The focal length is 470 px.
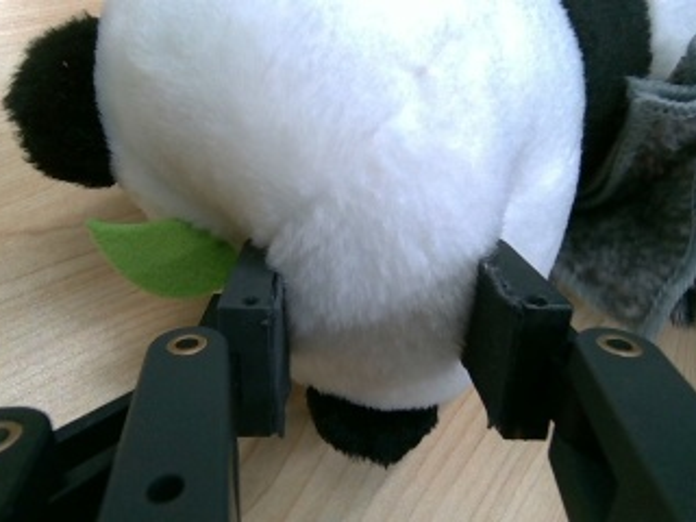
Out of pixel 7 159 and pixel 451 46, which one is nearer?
pixel 451 46

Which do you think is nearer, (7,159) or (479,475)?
(7,159)

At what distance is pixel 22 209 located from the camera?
0.455ft

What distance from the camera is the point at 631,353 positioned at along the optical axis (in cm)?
7.0

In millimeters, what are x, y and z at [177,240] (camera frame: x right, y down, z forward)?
(-37, -4, 100)

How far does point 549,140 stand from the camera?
0.105m

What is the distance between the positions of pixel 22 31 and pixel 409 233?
17.7 cm

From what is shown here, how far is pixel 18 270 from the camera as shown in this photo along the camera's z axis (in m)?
0.130

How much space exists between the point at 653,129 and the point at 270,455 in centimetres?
15.8

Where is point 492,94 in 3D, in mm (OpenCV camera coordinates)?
(29, -34, 98)

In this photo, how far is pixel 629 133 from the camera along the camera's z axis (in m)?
0.160

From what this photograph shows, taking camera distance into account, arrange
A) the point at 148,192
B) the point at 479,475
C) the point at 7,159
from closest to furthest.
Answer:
the point at 148,192 < the point at 7,159 < the point at 479,475

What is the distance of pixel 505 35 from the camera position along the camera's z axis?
9.9 centimetres

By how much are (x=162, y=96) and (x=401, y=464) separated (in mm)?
129

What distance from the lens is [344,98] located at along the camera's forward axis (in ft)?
0.255

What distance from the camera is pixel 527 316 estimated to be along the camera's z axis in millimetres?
73

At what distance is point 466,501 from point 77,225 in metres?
0.155

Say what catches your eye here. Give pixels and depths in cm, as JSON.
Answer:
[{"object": "green felt leaf", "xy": [162, 257], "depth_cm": 10.2}, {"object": "black ear", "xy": [59, 116], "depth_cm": 9.5}]
